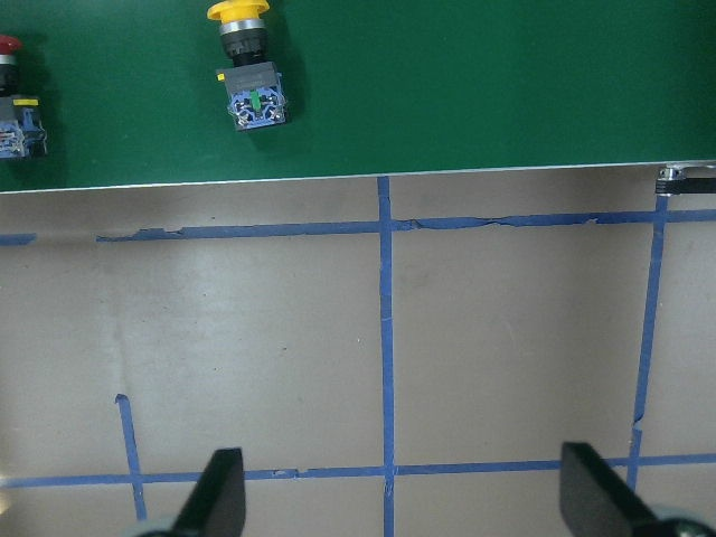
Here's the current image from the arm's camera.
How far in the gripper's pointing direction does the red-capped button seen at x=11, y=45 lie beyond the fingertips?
0.203 m

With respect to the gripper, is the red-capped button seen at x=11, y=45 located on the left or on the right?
left

